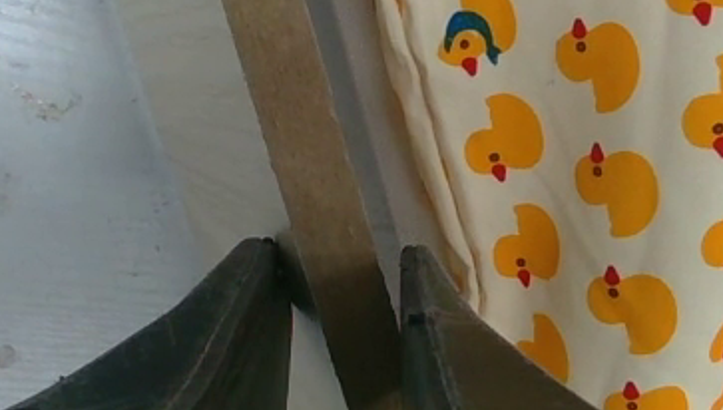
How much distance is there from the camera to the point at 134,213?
0.269 metres

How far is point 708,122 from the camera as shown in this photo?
0.189 meters

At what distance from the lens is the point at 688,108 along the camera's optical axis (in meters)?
0.189

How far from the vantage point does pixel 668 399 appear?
0.667 ft

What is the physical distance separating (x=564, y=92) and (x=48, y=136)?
151 mm

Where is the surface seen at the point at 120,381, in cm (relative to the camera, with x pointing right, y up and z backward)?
(-2.4, -1.7, -8.6)

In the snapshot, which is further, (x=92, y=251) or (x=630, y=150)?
(x=92, y=251)

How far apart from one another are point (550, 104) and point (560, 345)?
5.8 cm

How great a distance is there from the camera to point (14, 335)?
0.261 m

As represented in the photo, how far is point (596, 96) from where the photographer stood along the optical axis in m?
0.197

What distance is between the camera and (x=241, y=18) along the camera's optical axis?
11.7 cm

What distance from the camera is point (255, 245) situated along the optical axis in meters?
0.136

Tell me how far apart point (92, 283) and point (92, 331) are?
0.050ft

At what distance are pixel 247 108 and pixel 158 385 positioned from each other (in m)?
0.049

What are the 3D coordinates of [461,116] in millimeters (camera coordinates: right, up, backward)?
(24, 22, -210)

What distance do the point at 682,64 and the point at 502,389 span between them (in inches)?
5.07

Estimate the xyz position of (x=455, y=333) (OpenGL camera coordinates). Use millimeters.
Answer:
(11, -15, -101)

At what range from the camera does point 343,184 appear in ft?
0.410

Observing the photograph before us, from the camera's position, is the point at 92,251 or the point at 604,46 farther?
the point at 92,251

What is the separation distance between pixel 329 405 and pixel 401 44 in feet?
0.330

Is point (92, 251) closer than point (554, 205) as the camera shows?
No
